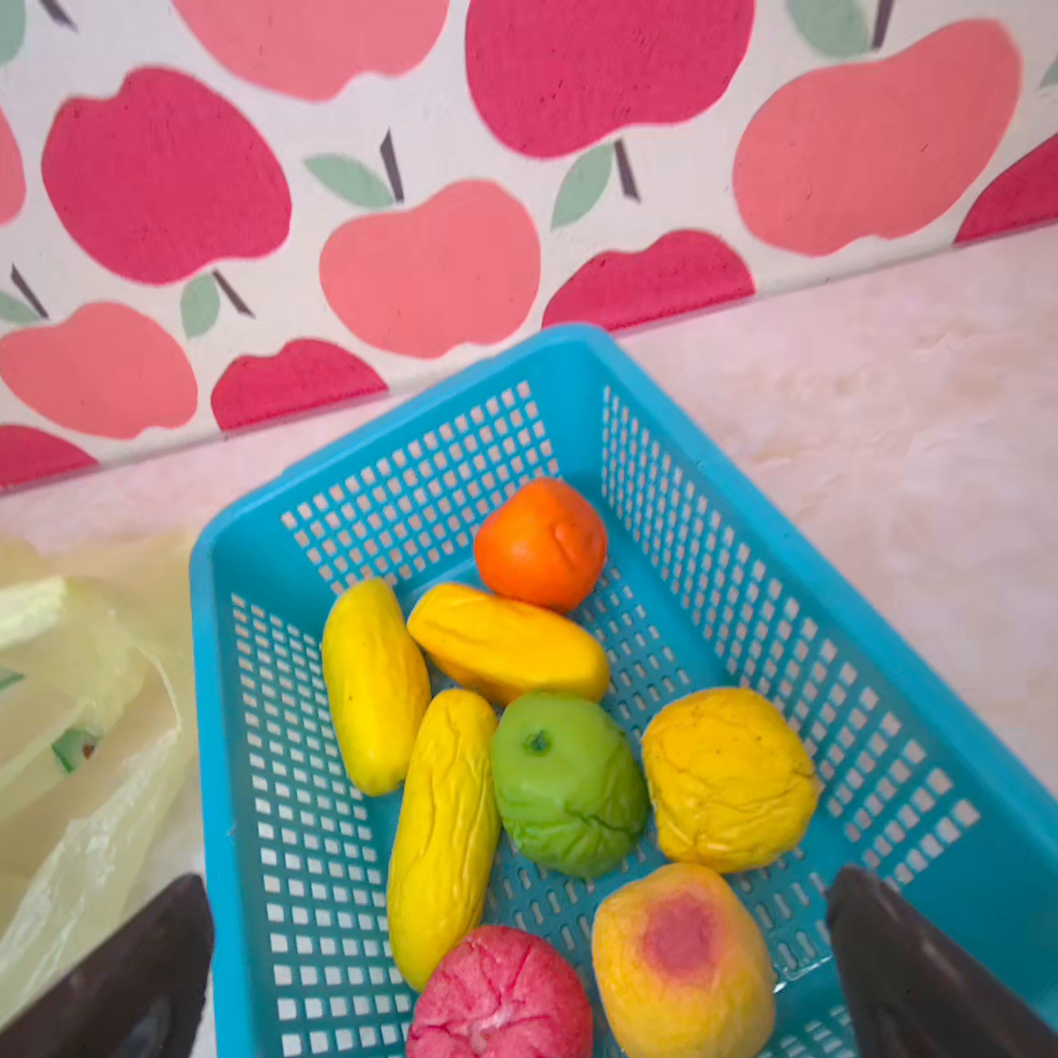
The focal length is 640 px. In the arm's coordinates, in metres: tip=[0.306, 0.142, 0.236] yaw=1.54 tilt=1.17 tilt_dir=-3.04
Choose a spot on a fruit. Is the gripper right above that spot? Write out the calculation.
Fruit: pixel (571, 786)
Where the gripper would land: (653, 1033)
Offset right in the image ≈ -0.022 m
Offset up in the image ≈ 0.077 m
Image right, in the arm's axes = (cos(yaw), sin(yaw)) = (cos(1.54), sin(1.54)) = (0.031, 1.000)
Image up, in the arm's axes = (-sin(yaw), cos(yaw)) = (-1.000, 0.031)
Move = offset right × image right + offset up × image up = -0.022 × (0.031, 1.000) + 0.077 × (-1.000, 0.031) = (-0.078, -0.020) m
Target = tip + move = (0.306, 0.142) + (-0.078, -0.020) = (0.228, 0.122) m
Length of the move = √((-0.078)² + (-0.020)²) = 0.081 m
Lined up (within 0.02 m)? 0.081 ≥ 0.02, so no
